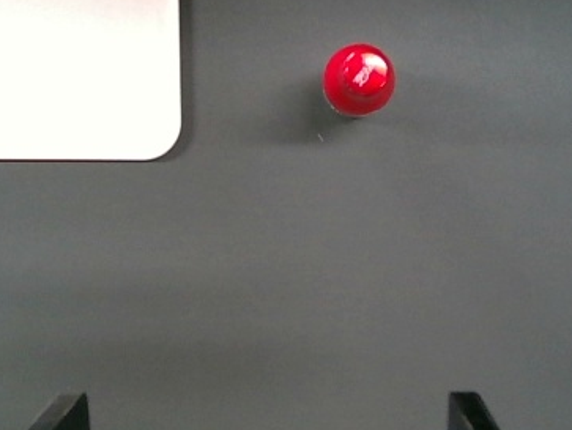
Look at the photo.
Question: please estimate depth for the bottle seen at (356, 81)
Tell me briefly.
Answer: Measured from the camera, the bottle seen at (356, 81) is 0.409 m away.

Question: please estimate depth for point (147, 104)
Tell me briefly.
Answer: Measured from the camera, point (147, 104) is 0.538 m away.

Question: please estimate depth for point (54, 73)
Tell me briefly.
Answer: Measured from the camera, point (54, 73) is 0.536 m away.

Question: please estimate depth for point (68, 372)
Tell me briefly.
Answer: Measured from the camera, point (68, 372) is 0.574 m away.

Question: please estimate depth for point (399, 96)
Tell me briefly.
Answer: Measured from the camera, point (399, 96) is 0.529 m away.

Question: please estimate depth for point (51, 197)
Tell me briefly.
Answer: Measured from the camera, point (51, 197) is 0.553 m away.

